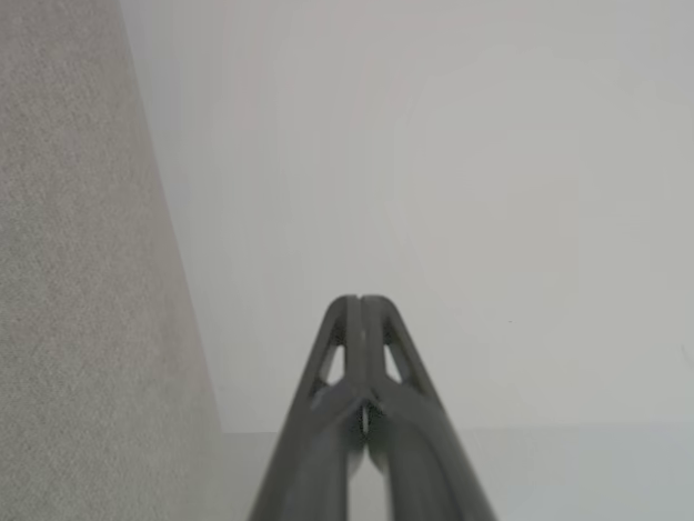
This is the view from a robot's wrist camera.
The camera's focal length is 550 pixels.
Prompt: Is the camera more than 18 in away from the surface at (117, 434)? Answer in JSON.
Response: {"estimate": false}

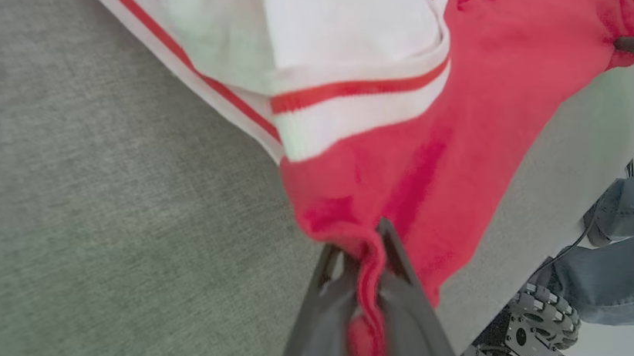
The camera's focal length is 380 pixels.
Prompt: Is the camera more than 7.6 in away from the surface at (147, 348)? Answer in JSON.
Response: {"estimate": false}

